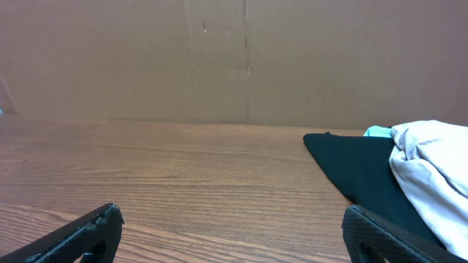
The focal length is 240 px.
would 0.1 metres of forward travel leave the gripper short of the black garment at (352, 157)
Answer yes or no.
yes
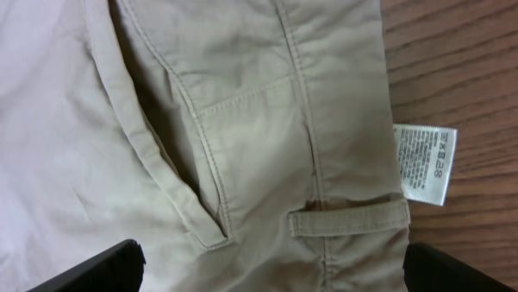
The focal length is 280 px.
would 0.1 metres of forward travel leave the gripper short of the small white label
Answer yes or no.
no
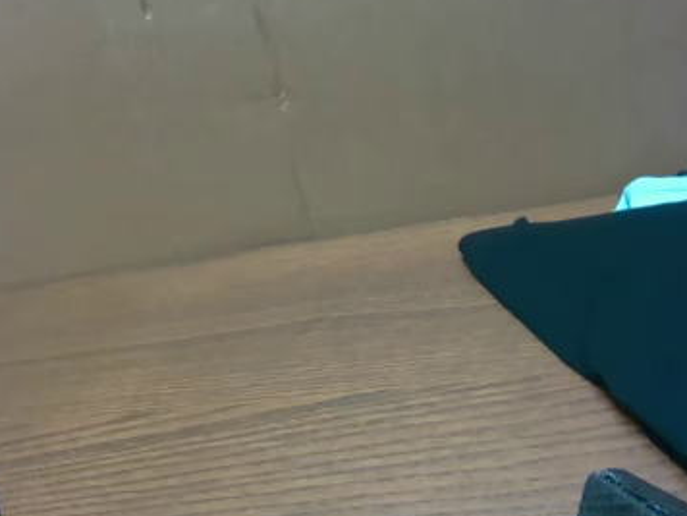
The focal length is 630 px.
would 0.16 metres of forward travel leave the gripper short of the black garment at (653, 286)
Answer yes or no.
yes
